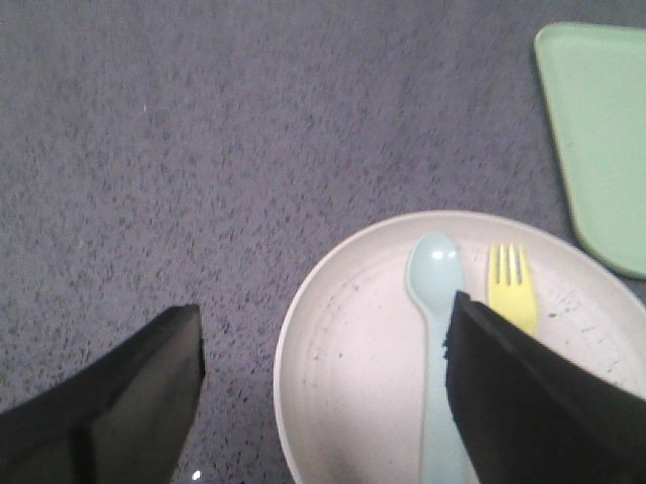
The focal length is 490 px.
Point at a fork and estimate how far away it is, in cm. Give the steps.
Location: (512, 299)
Edges: (488, 289), (532, 289)
Apparent span = 532 - 488 = 44 px
Physical span: about 2.5 cm
Distance from the camera = focal length * physical span / apparent span = 490 * 2.5 / 44 = 27.8 cm
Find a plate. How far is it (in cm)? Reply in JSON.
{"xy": [348, 365], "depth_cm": 26.8}
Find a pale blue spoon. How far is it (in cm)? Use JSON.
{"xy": [434, 271], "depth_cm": 29.3}
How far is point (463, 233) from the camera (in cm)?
30.4
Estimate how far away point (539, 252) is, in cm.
29.5
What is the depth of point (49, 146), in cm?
35.6
